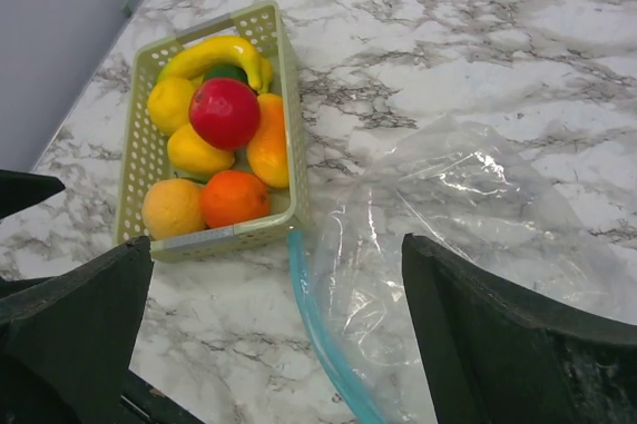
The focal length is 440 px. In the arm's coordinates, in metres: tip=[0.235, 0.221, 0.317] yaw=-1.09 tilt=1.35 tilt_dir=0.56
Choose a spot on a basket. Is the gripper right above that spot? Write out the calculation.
Basket: at (147, 165)
Spot straight below the gripper: (402, 349)
Error right in the image ≈ -0.279 m
Error up in the image ≈ 0.226 m
Image right, in the arm's axes = (cos(yaw), sin(yaw)) = (cos(-1.09), sin(-1.09)) = (0.462, -0.887)
Image up, in the arm's axes = (-sin(yaw), cos(yaw)) = (0.887, 0.462)
Move = error right × image right + error up × image up = -0.279 × (0.462, -0.887) + 0.226 × (0.887, 0.462) = (0.072, 0.352) m
New position = tip + move = (0.235, 0.221) + (0.072, 0.352) = (0.307, 0.573) m
Length of the move = √(0.072² + 0.352²) = 0.359 m
Lined up (within 0.02 m)? 0.359 ≥ 0.02, so no
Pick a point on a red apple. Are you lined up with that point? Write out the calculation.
Red apple: at (223, 114)
Spot straight below the gripper: (402, 349)
Error right in the image ≈ -0.139 m
Error up in the image ≈ 0.222 m
Image right, in the arm's axes = (cos(yaw), sin(yaw)) = (cos(-1.09), sin(-1.09)) = (0.462, -0.887)
Image up, in the arm's axes = (-sin(yaw), cos(yaw)) = (0.887, 0.462)
Move = error right × image right + error up × image up = -0.139 × (0.462, -0.887) + 0.222 × (0.887, 0.462) = (0.133, 0.226) m
New position = tip + move = (0.235, 0.221) + (0.133, 0.226) = (0.368, 0.447) m
Length of the move = √(0.133² + 0.226²) = 0.262 m
Lined up (within 0.02 m)? 0.262 ≥ 0.02, so no
